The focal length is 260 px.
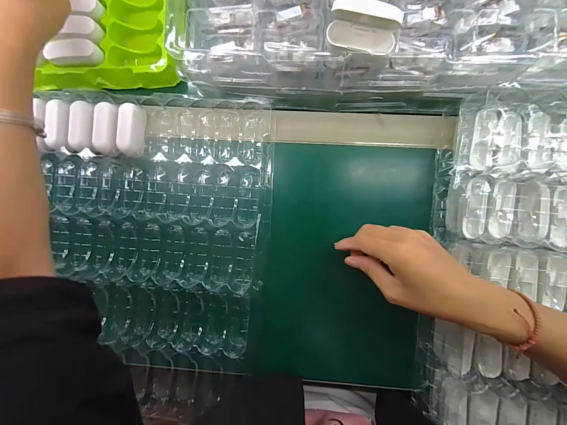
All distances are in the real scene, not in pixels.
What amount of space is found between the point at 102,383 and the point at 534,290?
41.4 cm

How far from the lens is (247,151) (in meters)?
0.325

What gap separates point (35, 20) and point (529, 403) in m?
0.632

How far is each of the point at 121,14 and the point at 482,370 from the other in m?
0.620

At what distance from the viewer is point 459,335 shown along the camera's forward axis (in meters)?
0.290

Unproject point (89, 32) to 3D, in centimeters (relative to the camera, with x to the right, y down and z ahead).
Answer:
(-23.6, -21.8, 31.0)

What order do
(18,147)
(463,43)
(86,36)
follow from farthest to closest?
(86,36) → (463,43) → (18,147)

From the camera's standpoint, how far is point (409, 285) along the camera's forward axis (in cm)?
23.1

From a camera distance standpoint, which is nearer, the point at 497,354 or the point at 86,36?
the point at 497,354

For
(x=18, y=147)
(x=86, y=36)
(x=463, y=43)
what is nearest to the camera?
(x=18, y=147)

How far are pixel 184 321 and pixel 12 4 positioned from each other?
0.358 m

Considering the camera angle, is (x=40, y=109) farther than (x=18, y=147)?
Yes

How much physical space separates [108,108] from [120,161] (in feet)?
0.214

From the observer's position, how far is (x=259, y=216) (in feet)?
0.990

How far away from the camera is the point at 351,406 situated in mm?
359

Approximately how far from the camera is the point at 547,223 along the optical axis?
0.274m

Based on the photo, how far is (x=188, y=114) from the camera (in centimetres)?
33.3

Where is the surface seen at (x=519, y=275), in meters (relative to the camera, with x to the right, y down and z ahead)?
(0.254, 0.067, 0.275)

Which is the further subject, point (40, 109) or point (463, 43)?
point (40, 109)

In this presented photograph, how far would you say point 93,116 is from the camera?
31.4 centimetres

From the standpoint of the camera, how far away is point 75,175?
341 mm

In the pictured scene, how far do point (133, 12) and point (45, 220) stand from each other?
0.299 m

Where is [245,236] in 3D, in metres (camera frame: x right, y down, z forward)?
(-0.049, 0.031, 0.324)
